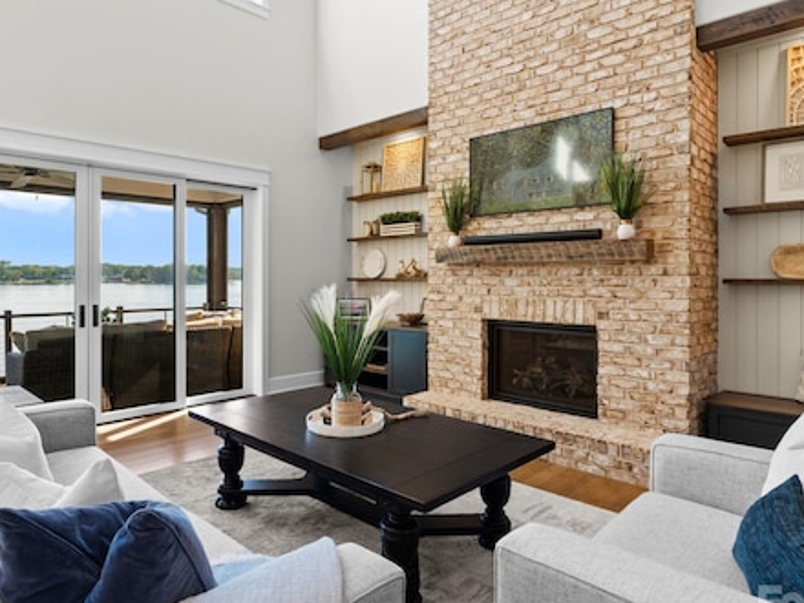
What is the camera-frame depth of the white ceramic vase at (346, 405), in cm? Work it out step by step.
Edge pixels: (341, 385), (341, 426)
True span across the view ≈ 19.3 cm
Apparent span = 426 - 385 = 41 px
Focal length ≈ 570 px
Distance from the camera = focal length × true span / apparent span = 570 × 19.3 / 41 = 268.3 cm
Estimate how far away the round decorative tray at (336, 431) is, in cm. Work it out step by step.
Edge pixels: (305, 424), (385, 424)
True span across the view ≈ 36.8 cm
Apparent span = 385 - 305 = 80 px
Distance from the camera = focal length × true span / apparent span = 570 × 36.8 / 80 = 262.2 cm
